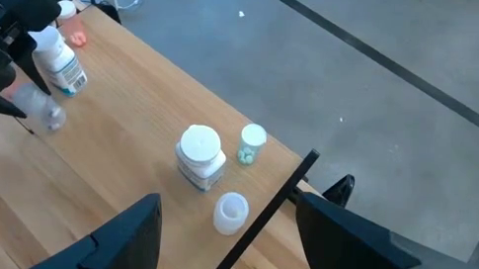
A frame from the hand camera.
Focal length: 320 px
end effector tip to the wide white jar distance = 8 in.
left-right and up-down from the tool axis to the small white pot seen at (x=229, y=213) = Right by 1 in, then down by 4 in.
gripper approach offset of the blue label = 12 in.
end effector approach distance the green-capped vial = 9 in.
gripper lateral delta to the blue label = Left by 7 in.
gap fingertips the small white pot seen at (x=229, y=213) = 8 in.
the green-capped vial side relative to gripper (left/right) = Right.
